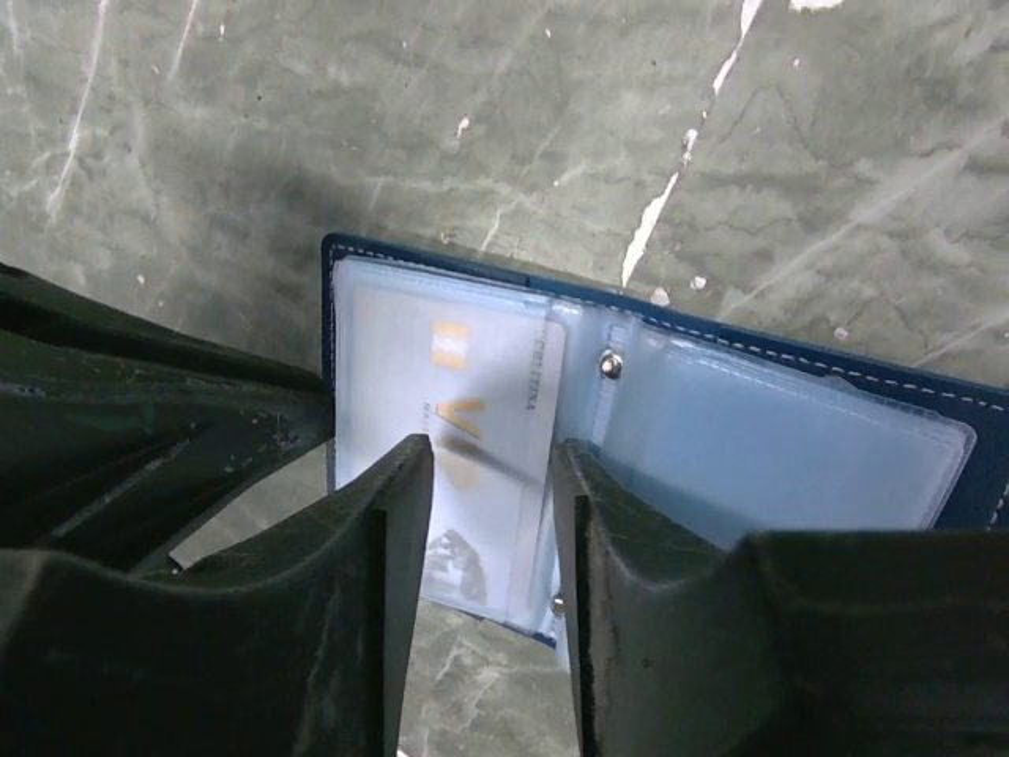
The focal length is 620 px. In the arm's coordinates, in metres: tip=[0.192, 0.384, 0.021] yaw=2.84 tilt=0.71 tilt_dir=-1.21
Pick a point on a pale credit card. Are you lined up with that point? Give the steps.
Pale credit card: pixel (464, 374)
Where the gripper would land, going straight down: (512, 437)
Error right in the image ≈ -0.013 m
Error up in the image ≈ 0.015 m
Image right, in the arm's axes = (cos(yaw), sin(yaw)) = (cos(2.84), sin(2.84)) = (-0.955, 0.297)
Image up, in the arm's axes = (-sin(yaw), cos(yaw)) = (-0.297, -0.955)
Move = error right · image right + error up · image up = -0.013 · (-0.955, 0.297) + 0.015 · (-0.297, -0.955) = (0.008, -0.018) m
Target = tip + move = (0.192, 0.384) + (0.008, -0.018) = (0.200, 0.366) m
Distance to move = √(0.008² + (-0.018)²) = 0.01970 m
Lined up (within 0.02 m)? 0.01970 < 0.02, so yes
